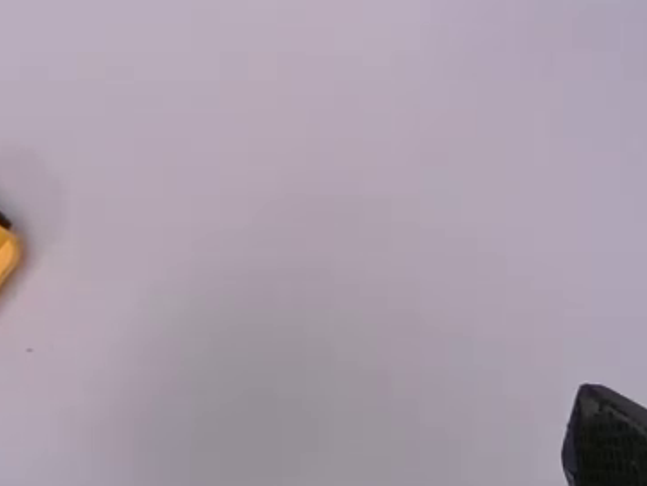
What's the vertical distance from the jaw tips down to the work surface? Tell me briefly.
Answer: The tips are 17.0 cm up.
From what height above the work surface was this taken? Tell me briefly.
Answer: It's 27.0 cm up.
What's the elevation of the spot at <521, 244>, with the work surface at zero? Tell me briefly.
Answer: It's 0.0 cm up.
